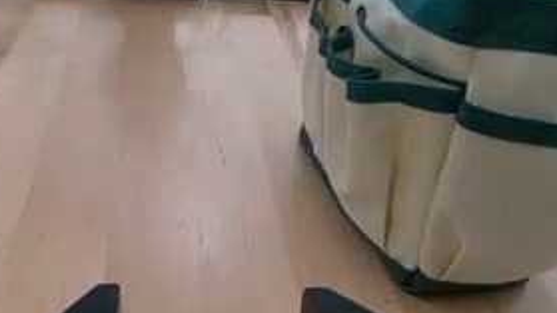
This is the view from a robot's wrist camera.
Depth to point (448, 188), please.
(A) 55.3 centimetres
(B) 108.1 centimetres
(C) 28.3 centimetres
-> C
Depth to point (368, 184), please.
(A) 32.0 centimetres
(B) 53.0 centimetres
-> A
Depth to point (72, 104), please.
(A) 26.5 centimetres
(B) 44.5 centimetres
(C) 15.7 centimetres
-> B
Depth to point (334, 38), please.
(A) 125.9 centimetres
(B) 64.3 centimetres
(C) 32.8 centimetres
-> C
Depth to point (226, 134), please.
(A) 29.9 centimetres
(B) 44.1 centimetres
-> B
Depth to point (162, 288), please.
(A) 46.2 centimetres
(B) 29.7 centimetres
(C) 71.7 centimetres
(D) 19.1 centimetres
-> B
